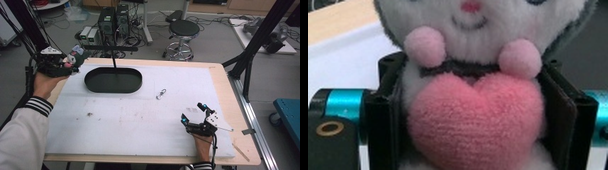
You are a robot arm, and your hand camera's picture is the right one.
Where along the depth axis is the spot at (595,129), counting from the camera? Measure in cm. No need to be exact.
Roughly 8cm from the viewpoint.

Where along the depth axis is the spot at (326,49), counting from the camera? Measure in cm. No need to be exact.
Roughly 33cm from the viewpoint.

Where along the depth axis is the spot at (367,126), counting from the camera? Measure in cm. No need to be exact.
Roughly 7cm from the viewpoint.

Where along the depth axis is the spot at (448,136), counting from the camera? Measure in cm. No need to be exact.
Roughly 7cm from the viewpoint.

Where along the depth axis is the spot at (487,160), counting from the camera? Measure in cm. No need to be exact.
Roughly 7cm from the viewpoint.

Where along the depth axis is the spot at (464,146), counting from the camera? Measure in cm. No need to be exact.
Roughly 7cm from the viewpoint.

